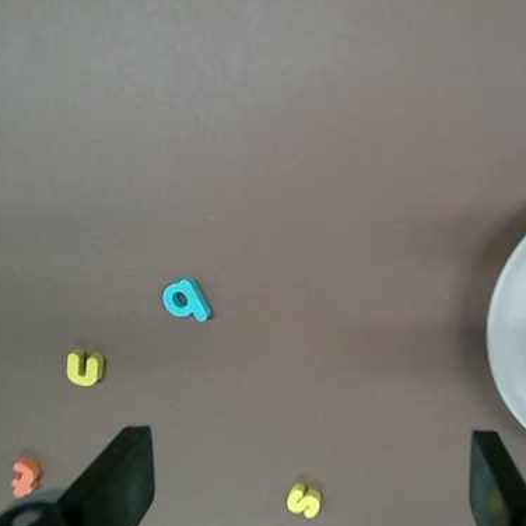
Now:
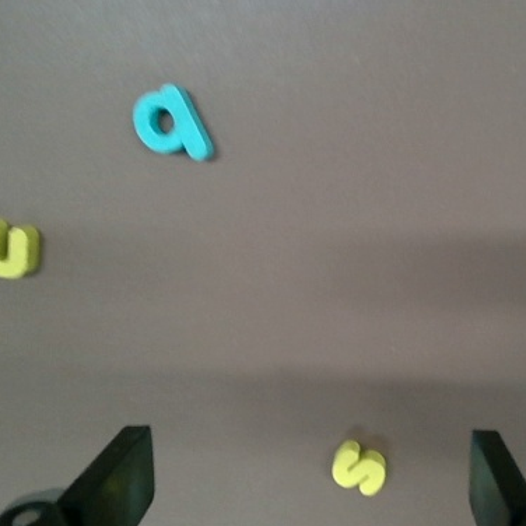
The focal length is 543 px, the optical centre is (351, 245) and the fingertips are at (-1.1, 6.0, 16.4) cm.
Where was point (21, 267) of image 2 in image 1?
[92, 379]
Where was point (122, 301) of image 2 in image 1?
[154, 398]
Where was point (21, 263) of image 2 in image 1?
[93, 377]
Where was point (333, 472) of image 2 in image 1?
[287, 503]
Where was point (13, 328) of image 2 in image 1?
[86, 414]
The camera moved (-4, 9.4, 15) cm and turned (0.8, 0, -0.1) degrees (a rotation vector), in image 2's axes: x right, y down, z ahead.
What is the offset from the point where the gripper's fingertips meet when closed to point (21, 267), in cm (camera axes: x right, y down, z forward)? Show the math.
In image 1: (92, 379)
Lens distortion: small
Without the rotation = (92, 379) rotated by (-0.8, 0, 0.1) degrees = (91, 387)
Disparity in y = 387 - 267 = 120 px
Pixels from centre = 387 - 245 = 142 px
Depth = (focal length · move down - pixels from centre · move ahead) / disparity = (543 · 9.4 - 142 · 15) / 120 = (5104.2 - 2130) / 120 = 2974.2 / 120 = 24.8 cm
Right of the camera = (x - centre x) · depth / focal length = (21 - 351) · 24.8 / 543 = -15.1 cm
Down from the camera = (y - centre y) · depth / focal length = (267 - 245) · 24.8 / 543 = 1.0 cm
From the fingertips = (right, down, depth) - fingertips = (-15.1, 1.0, 24.8) - (-1.1, 6.0, 16.4) = (-14.0, -5.0, 8.4) cm
Would closing now pinch that exact spot? no
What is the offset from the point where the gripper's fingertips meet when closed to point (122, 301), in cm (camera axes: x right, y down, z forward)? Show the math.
In image 1: (154, 398)
Lens distortion: small
Without the rotation = (154, 398) rotated by (-0.8, 0, 0.1) degrees = (153, 406)
Disparity in y = 406 - 301 = 105 px
Pixels from centre = 406 - 245 = 161 px
Depth = (focal length · move down - pixels from centre · move ahead) / disparity = (543 · 9.4 - 161 · 15) / 105 = (5104.2 - 2415) / 105 = 2689.2 / 105 = 25.6 cm
Right of the camera = (x - centre x) · depth / focal length = (122 - 351) · 25.6 / 543 = -10.8 cm
Down from the camera = (y - centre y) · depth / focal length = (301 - 245) · 25.6 / 543 = 2.6 cm
From the fingertips = (right, down, depth) - fingertips = (-10.8, 2.6, 25.6) - (-1.1, 6.0, 16.4) = (-9.7, -3.4, 9.2) cm
Would closing now pinch that exact spot? no
